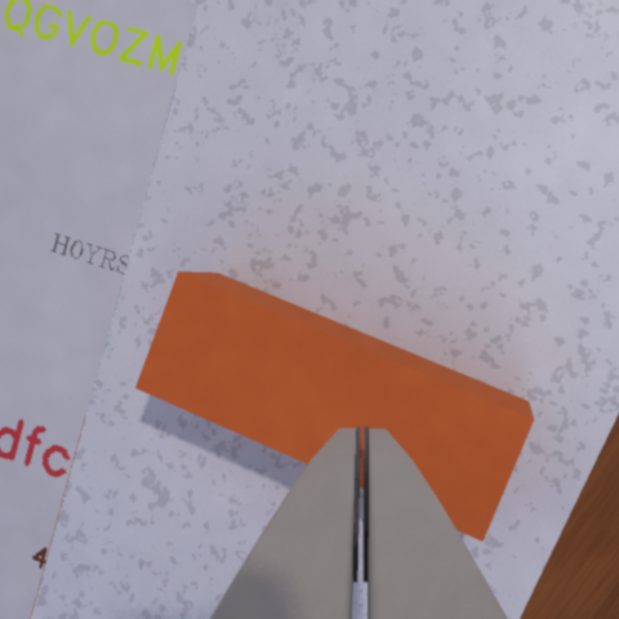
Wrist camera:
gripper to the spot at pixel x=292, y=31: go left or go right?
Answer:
left
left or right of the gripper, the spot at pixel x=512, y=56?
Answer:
right
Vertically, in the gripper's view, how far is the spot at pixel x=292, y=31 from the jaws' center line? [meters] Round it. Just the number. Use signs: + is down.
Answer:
-0.08
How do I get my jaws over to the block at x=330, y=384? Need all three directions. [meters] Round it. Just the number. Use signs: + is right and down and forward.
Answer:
[-0.01, -0.01, 0.02]
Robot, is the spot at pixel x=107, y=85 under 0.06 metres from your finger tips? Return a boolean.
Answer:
False
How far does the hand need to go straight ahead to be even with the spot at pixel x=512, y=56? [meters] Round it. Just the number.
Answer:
0.07
